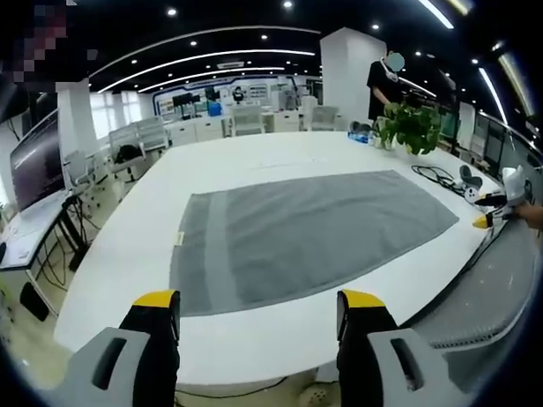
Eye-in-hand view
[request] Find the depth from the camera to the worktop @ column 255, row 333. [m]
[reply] 0.181 m
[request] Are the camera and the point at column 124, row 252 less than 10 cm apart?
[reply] No
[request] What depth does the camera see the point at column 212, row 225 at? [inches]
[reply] 14.3 in
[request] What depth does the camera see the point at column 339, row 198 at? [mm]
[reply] 439 mm
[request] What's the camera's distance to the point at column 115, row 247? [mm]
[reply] 296 mm
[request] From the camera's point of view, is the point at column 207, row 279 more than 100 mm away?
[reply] Yes
